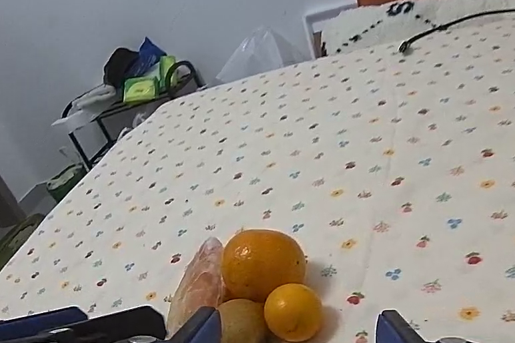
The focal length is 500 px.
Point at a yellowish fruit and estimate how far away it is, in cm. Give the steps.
Location: (291, 308)
Edge pixels: (293, 283), (293, 342)
Apparent size = 342 − 283 = 59 px
Real size ≈ 2.5 cm
Distance = focal length × real size ÷ apparent size = 500 × 2.5 ÷ 59 = 21.2 cm
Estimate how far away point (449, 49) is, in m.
0.424
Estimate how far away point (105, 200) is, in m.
0.415
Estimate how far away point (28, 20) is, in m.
1.960
